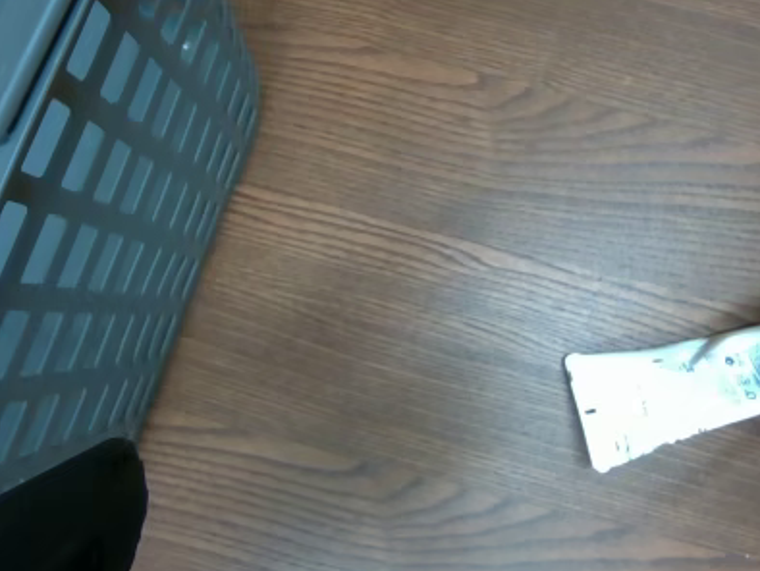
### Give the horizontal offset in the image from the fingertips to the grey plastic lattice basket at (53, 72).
Left: 12.5 centimetres

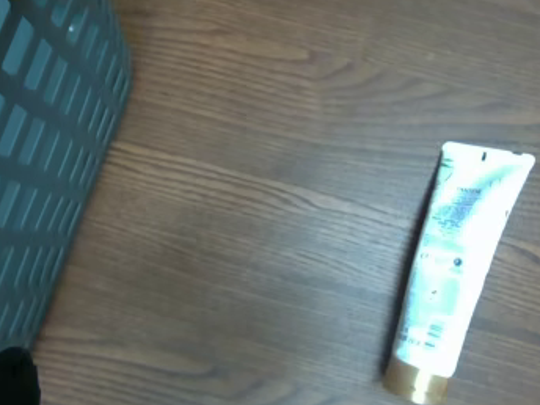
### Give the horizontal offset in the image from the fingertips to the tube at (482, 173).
Right: 15.3 centimetres

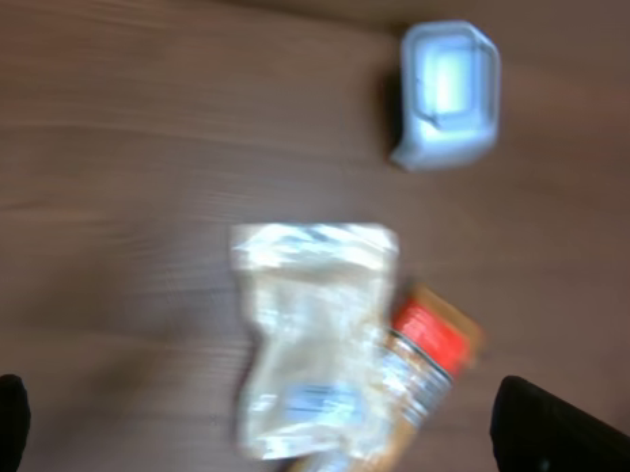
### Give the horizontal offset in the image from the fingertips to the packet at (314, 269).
Right: 5.7 centimetres

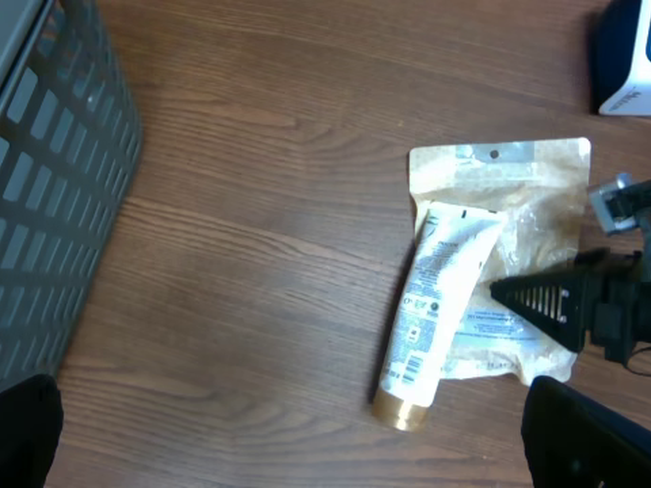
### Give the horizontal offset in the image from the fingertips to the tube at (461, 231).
Right: 16.5 centimetres

